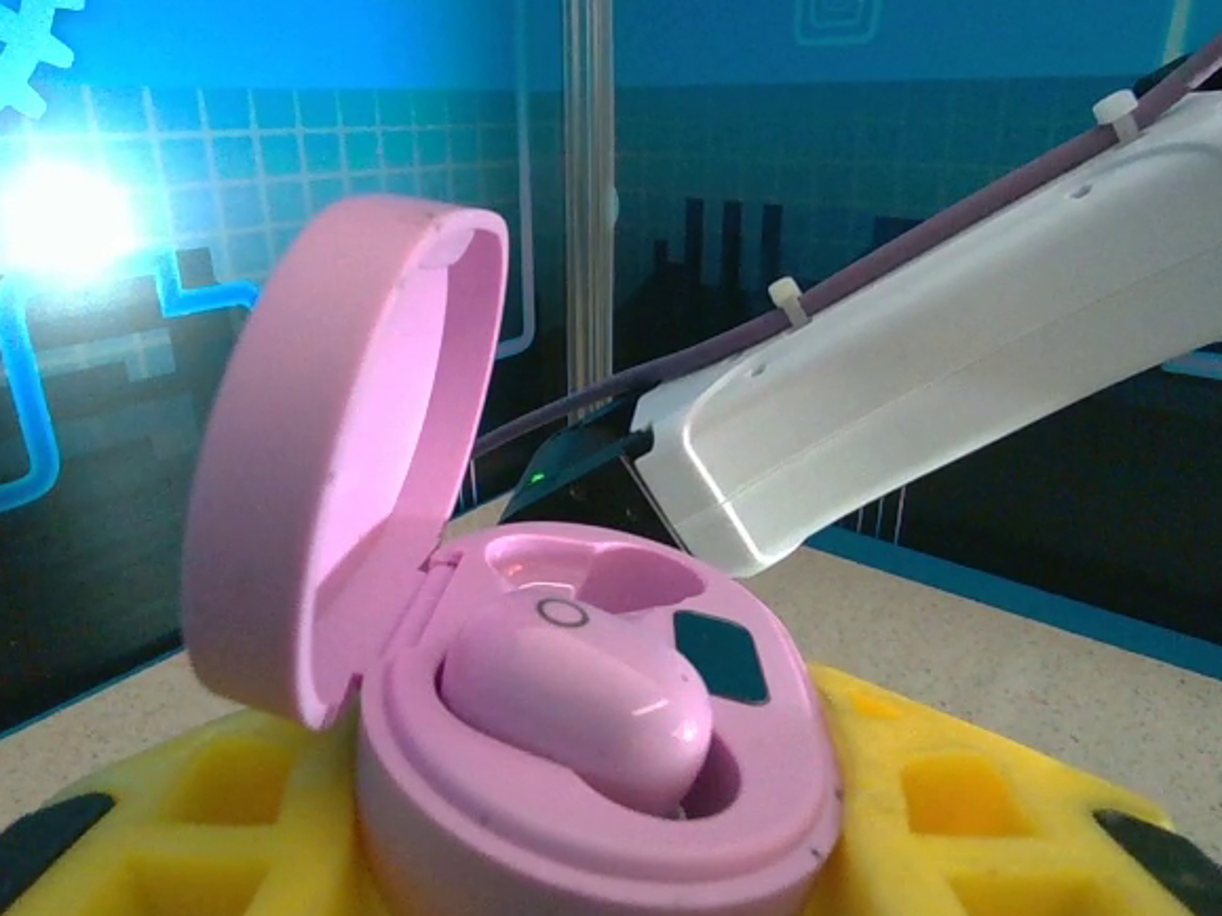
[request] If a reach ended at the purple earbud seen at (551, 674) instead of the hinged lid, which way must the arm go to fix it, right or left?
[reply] Left.
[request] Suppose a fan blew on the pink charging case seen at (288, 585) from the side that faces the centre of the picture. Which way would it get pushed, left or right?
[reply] Left.
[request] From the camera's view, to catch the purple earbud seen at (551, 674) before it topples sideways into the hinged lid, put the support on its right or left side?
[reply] Left.
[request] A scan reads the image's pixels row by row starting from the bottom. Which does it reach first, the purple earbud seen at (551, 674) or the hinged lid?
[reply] The purple earbud.
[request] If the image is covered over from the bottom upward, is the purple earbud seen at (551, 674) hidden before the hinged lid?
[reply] Yes.
